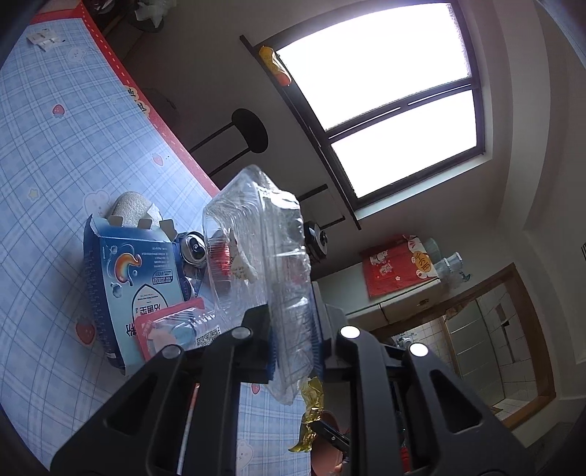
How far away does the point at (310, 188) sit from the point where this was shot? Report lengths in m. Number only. 1.47
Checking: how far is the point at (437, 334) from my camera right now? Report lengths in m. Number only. 3.01
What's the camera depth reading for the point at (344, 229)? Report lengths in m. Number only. 1.77
